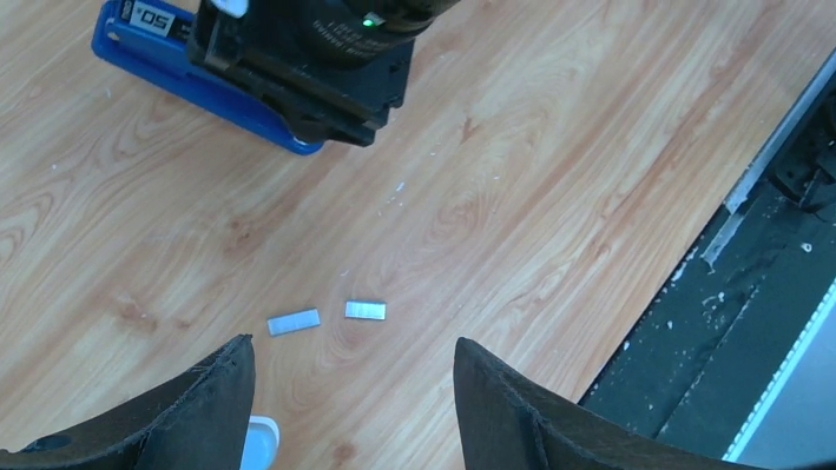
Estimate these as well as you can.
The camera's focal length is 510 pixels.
What is the separation between the fingertips and the black rail at column 744, row 318, in inches? 16.5 inches
